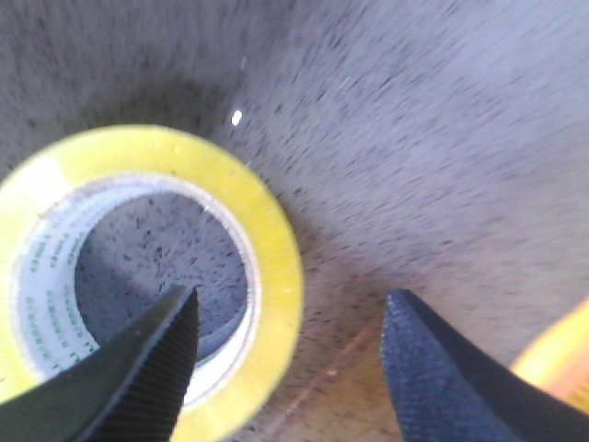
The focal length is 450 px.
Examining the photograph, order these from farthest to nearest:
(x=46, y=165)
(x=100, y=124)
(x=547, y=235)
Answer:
(x=547, y=235)
(x=100, y=124)
(x=46, y=165)

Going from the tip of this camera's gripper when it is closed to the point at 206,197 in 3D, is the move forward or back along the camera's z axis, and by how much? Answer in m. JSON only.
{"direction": "forward", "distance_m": 0.043}

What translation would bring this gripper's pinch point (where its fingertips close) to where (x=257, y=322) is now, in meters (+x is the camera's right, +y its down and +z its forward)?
(-0.015, 0.009, 0.048)

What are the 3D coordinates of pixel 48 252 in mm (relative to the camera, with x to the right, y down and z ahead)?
(-88, 15, 166)

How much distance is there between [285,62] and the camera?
21.1 cm

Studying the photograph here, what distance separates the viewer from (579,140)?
225 millimetres

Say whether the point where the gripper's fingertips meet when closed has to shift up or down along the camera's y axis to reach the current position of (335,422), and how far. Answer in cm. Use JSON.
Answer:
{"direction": "down", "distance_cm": 6.7}

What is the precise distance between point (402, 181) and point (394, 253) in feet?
0.113

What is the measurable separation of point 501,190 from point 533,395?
0.174m

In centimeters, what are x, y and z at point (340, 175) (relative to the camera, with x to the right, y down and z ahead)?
(2.3, -1.6, 21.4)

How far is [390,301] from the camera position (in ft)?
0.335

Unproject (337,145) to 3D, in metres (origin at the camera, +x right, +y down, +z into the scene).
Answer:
(0.022, -0.030, 0.214)

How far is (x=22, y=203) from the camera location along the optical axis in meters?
0.150

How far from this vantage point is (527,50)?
22.2 cm

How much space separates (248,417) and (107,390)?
108 millimetres

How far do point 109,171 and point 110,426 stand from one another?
107mm

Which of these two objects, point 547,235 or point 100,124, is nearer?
point 100,124

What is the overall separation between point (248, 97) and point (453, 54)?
0.327 ft

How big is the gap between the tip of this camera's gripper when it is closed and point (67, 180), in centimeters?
9.5

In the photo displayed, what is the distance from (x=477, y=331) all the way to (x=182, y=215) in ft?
0.492

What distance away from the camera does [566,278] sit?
22.2 cm

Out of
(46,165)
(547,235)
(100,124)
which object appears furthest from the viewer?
(547,235)

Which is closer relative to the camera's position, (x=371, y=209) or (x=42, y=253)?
(x=42, y=253)

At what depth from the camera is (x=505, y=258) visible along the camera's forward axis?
0.221 meters

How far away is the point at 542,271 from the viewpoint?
0.728 ft

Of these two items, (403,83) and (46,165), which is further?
(403,83)

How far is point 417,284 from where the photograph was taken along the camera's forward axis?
21.7cm
